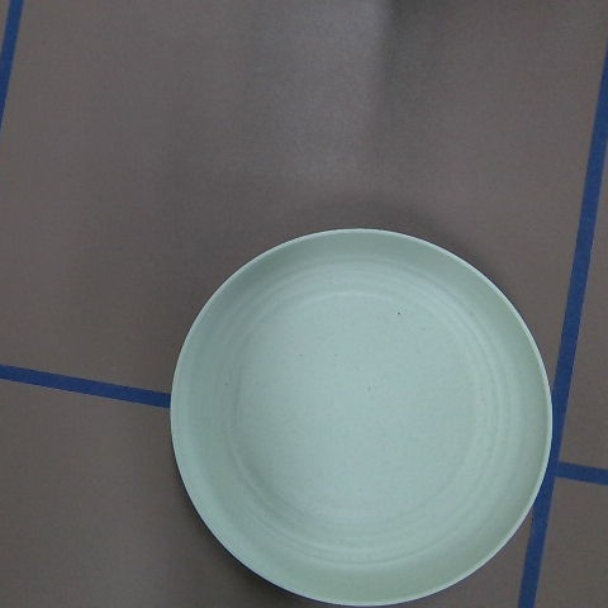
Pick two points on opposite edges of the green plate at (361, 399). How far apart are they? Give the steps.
Real size ~ 23.3 cm
Opposite edges: (171, 417), (550, 417)
Apparent size = 550 - 171 = 379 px
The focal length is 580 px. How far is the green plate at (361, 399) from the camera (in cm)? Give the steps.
Depth = focal length * real size / apparent size = 580 * 23.3 / 379 = 35.7 cm
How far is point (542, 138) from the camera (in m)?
0.382
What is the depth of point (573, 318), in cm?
37.8
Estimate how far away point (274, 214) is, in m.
0.396
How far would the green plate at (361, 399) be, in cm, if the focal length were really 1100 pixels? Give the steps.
Depth = focal length * real size / apparent size = 1100 * 23.3 / 379 = 67.6 cm
